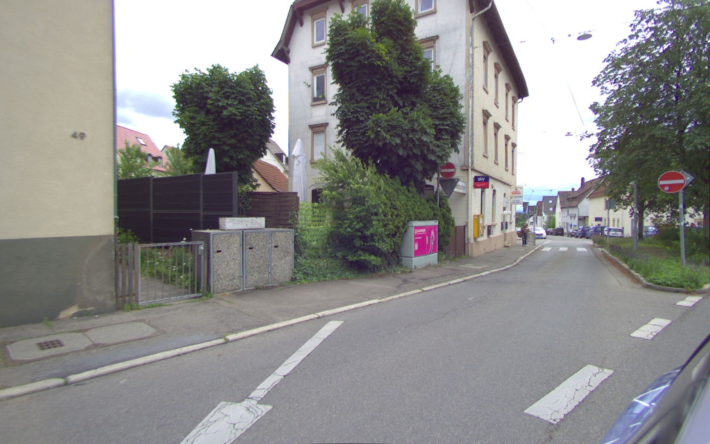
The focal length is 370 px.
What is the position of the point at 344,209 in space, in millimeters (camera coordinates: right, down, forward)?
(-175, -224, 10725)

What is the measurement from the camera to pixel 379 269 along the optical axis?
1092cm

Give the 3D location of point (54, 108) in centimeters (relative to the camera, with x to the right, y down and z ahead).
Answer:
(-439, -155, 544)

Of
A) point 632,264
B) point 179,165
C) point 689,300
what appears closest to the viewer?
point 689,300

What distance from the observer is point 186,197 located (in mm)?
10335

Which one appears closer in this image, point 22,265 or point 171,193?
point 22,265

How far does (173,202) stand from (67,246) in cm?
526

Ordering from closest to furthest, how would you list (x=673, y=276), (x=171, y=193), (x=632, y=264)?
1. (x=673, y=276)
2. (x=171, y=193)
3. (x=632, y=264)

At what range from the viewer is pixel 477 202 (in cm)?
1742

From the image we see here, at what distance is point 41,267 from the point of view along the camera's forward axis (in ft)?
17.6

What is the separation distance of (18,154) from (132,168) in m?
21.5

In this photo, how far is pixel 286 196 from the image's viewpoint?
9.63 meters

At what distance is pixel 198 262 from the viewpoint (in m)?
7.70

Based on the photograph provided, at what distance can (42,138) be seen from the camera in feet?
17.6

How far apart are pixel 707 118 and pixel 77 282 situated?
808 inches

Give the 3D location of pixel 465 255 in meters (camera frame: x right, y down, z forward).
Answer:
(5.15, 1.60, 16.37)

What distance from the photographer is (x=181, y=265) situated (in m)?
8.61

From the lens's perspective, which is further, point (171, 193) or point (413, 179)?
point (413, 179)

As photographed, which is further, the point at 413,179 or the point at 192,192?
the point at 413,179

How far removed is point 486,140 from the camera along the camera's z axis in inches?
758

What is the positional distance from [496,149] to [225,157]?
15.4 metres

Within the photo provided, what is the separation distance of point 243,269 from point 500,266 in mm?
9479

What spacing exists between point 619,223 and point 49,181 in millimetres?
63406
